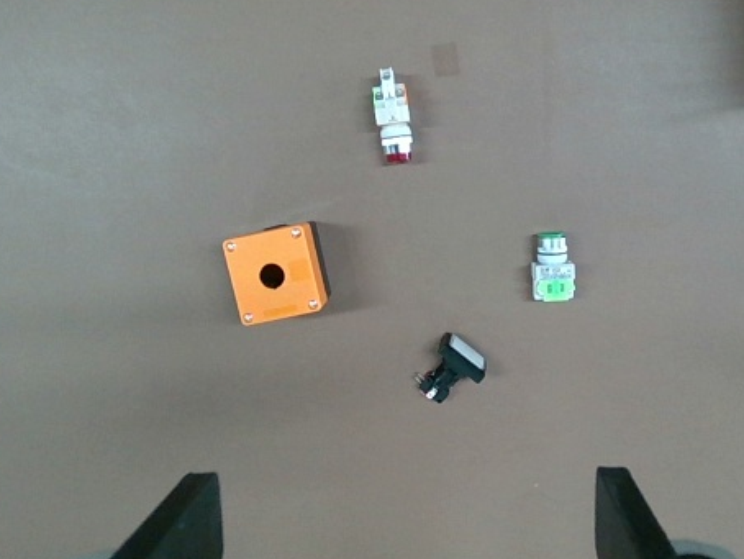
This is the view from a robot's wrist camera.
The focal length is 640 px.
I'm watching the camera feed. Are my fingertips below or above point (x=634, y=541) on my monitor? Above.
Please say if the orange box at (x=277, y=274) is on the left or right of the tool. Left.
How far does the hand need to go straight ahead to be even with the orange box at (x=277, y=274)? 394mm.
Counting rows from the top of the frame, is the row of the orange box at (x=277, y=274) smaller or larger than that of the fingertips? Smaller.
